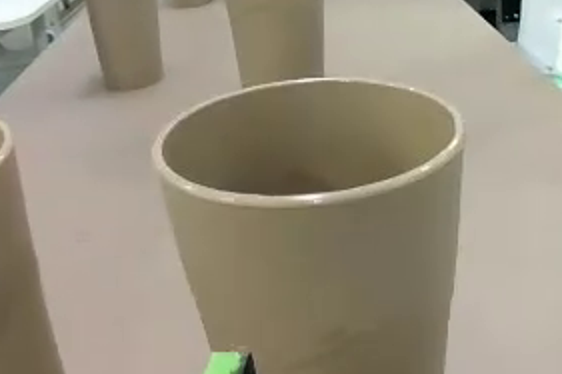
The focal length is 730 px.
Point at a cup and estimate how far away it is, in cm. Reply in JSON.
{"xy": [311, 287], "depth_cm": 17.1}
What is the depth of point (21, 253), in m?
0.207
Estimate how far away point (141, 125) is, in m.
0.650
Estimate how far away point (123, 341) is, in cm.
36.3
